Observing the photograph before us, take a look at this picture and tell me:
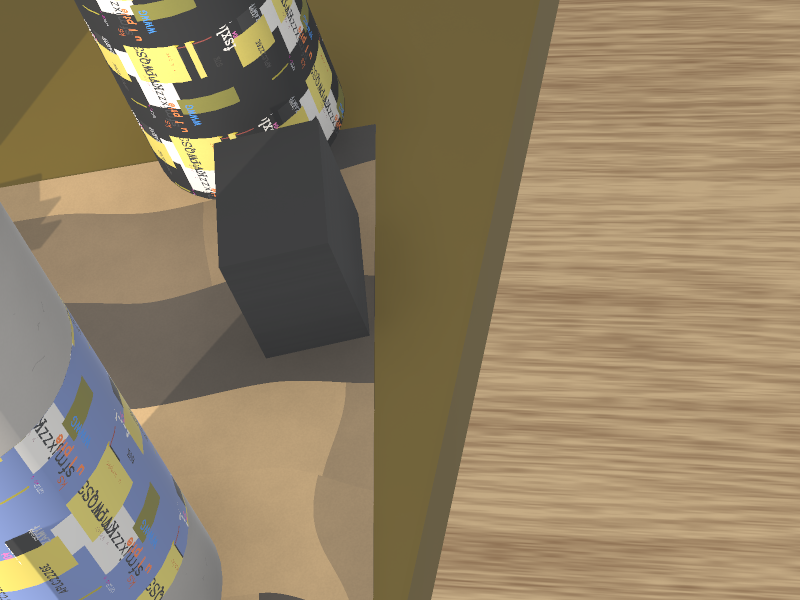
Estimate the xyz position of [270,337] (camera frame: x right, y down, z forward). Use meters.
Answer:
(-0.051, 0.015, 0.862)

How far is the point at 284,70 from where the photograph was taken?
0.878m

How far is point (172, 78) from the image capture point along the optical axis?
2.818 feet

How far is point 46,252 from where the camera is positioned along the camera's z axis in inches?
36.84

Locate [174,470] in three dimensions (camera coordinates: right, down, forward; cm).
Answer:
(-8.7, 6.6, 85.1)

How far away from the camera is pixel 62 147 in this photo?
3.187 feet

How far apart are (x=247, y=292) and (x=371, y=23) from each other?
0.599 ft

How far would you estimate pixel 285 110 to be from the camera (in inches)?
35.02

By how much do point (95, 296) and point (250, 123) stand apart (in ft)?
0.331

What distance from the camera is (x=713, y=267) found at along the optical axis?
1744 millimetres

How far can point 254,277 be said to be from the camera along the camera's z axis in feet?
2.728

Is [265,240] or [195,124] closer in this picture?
[265,240]

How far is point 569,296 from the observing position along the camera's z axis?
5.782ft

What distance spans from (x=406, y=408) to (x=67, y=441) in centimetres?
18.2

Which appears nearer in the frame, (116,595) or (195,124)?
(116,595)

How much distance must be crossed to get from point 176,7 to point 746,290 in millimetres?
968

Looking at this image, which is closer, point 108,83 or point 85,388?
point 85,388

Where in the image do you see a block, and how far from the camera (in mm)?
(290, 239), 825 mm
